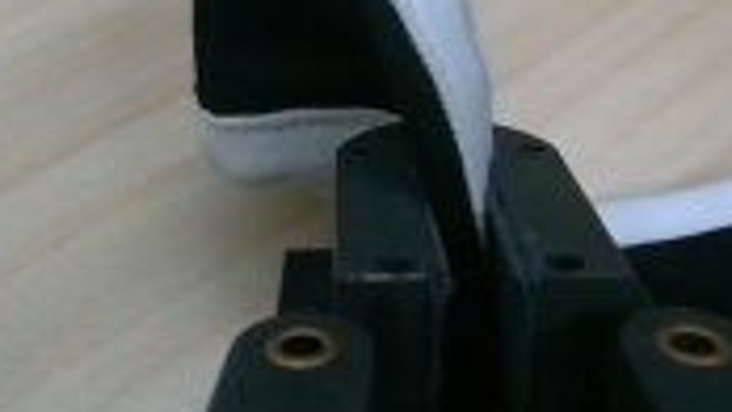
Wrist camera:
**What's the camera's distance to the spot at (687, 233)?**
0.139 m

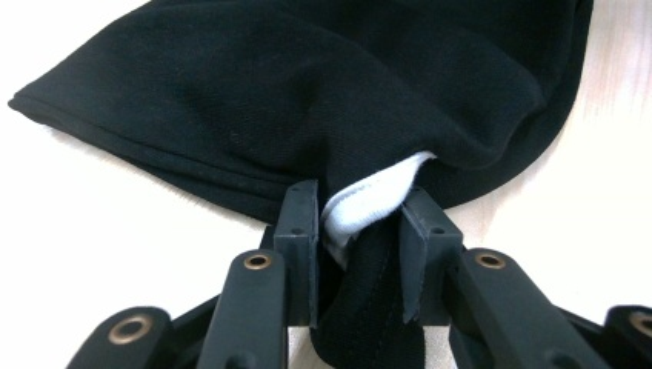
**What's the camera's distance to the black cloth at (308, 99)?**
0.123 m

